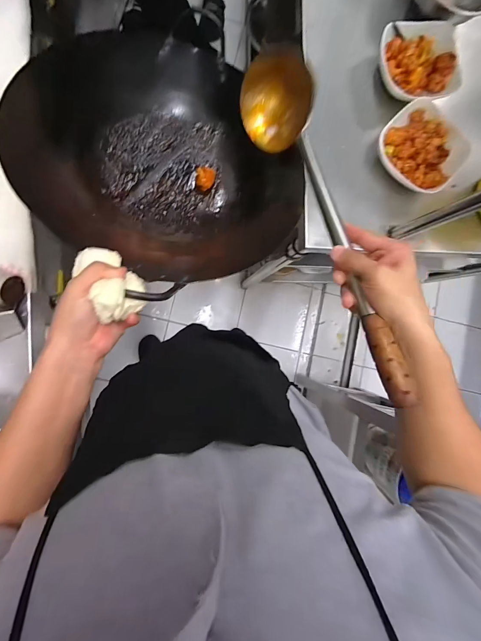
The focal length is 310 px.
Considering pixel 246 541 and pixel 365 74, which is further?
pixel 365 74

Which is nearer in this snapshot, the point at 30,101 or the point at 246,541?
the point at 246,541

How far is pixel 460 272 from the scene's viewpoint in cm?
98.8

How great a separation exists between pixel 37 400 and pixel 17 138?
1.100ft

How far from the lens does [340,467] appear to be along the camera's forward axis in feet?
0.912

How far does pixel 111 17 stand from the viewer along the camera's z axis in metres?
1.144

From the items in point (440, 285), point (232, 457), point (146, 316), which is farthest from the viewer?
point (440, 285)

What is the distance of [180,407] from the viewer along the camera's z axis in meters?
0.559

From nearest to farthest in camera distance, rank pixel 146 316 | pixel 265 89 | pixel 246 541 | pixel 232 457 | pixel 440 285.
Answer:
pixel 246 541, pixel 232 457, pixel 265 89, pixel 146 316, pixel 440 285

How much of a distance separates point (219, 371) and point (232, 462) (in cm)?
30.9

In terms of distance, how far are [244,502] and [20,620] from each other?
136mm

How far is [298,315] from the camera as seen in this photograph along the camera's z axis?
4.422ft

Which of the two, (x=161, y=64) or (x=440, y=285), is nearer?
(x=161, y=64)

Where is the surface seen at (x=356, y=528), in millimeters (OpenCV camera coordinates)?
(76, 136, 226)

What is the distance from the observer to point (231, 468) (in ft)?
0.834

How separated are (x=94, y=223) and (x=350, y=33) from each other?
0.602 meters

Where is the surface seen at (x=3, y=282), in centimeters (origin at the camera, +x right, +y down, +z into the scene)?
(-36.8, -5.9, 45.0)

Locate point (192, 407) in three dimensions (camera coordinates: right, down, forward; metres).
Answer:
(-0.088, 0.150, 0.559)

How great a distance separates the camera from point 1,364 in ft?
1.655

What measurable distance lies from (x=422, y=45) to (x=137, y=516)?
80.3 centimetres

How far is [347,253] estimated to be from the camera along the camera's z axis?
35.6 centimetres

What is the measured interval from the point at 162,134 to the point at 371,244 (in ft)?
1.423

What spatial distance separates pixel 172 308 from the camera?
50.62 inches
